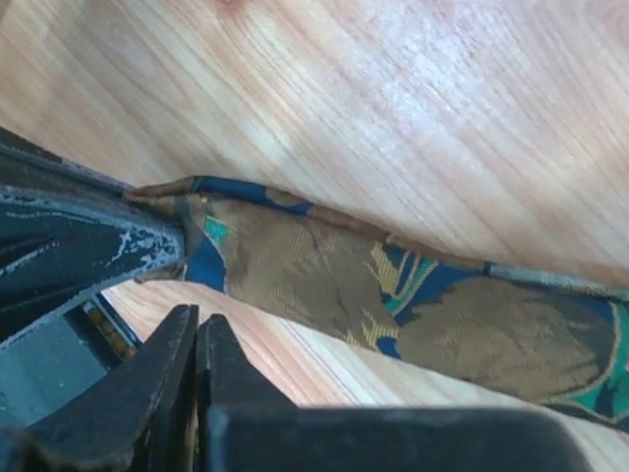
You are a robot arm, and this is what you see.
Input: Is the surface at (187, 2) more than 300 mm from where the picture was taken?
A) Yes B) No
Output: B)
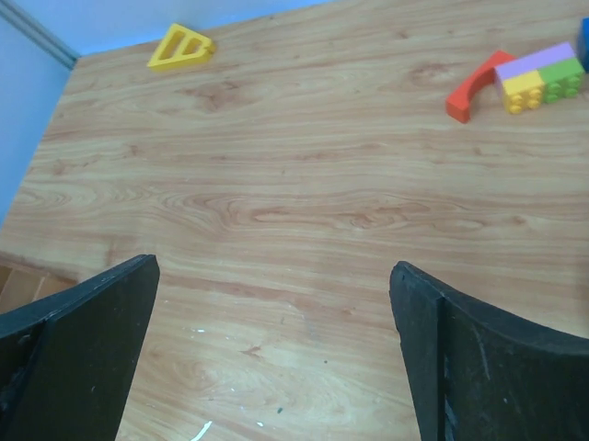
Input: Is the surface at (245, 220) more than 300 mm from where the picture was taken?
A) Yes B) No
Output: A)
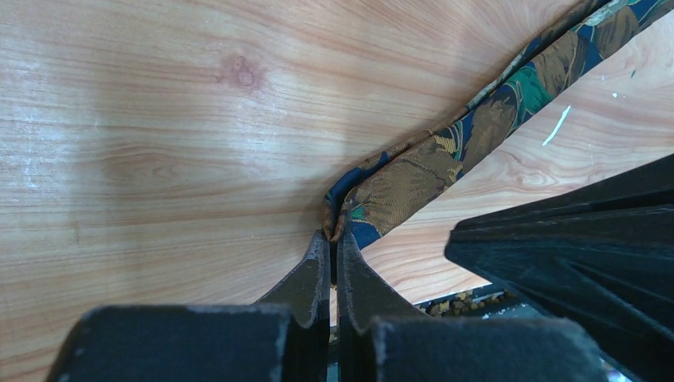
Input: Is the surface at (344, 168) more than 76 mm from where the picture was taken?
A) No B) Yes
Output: B)
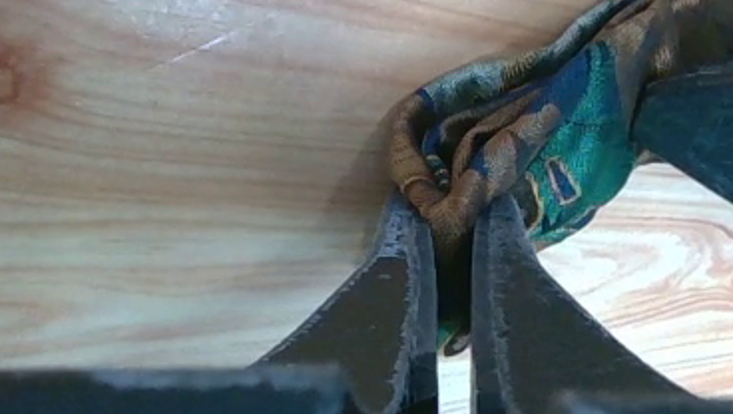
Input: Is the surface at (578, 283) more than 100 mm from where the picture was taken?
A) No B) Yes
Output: B)
